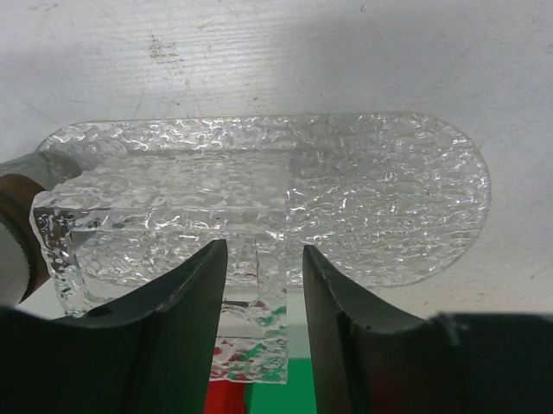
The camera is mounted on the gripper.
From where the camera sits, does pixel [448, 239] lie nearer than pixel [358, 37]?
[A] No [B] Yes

[A] No

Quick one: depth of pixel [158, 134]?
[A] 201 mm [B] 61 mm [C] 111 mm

[A] 201 mm

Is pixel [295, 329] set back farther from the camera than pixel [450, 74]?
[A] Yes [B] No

[A] Yes

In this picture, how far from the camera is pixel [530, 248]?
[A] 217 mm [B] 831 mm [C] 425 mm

[A] 217 mm

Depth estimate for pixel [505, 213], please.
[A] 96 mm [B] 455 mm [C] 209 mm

[C] 209 mm

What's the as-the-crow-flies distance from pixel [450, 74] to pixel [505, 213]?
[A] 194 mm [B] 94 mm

[B] 94 mm

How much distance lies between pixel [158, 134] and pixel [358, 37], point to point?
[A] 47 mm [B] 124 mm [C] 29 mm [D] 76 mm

[B] 124 mm

